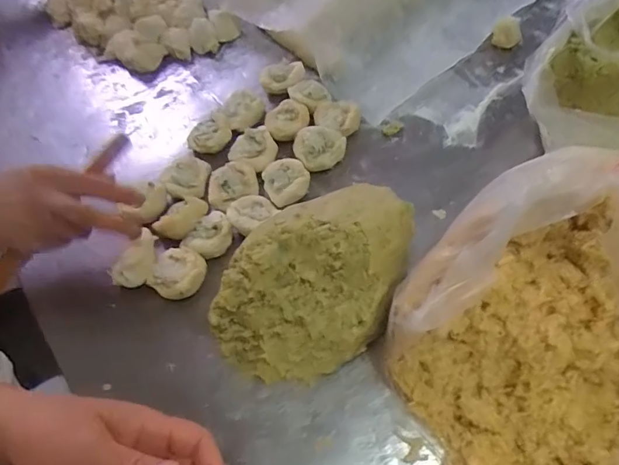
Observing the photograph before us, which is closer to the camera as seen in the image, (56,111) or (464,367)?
(464,367)

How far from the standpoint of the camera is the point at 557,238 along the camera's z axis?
13.84 inches

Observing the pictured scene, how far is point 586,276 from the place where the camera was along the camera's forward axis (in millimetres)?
335

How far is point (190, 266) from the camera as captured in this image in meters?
0.429

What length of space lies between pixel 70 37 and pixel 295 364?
60.0cm

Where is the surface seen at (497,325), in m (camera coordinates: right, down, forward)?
(0.138, 0.069, 0.340)

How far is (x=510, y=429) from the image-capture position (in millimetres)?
351

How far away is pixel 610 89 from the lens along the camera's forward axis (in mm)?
459

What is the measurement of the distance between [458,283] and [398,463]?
0.509 feet

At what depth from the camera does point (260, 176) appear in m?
0.501

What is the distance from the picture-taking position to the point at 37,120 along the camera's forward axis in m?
0.616

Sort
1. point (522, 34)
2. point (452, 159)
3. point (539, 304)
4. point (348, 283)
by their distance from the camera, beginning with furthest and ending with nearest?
point (522, 34)
point (452, 159)
point (348, 283)
point (539, 304)

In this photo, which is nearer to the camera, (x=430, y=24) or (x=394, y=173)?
(x=394, y=173)

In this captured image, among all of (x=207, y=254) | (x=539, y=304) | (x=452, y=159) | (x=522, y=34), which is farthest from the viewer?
(x=522, y=34)

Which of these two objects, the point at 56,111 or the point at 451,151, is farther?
the point at 56,111

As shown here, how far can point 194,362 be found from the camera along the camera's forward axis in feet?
1.341

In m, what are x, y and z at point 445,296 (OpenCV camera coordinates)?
(0.092, 0.043, 0.312)

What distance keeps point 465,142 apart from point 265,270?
0.284m

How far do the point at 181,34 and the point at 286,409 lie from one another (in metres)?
0.527

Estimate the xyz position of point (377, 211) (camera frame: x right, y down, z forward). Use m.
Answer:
(0.057, -0.018, 0.384)

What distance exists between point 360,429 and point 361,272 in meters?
0.127

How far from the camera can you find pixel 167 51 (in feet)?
2.078

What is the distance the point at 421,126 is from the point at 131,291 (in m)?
0.359
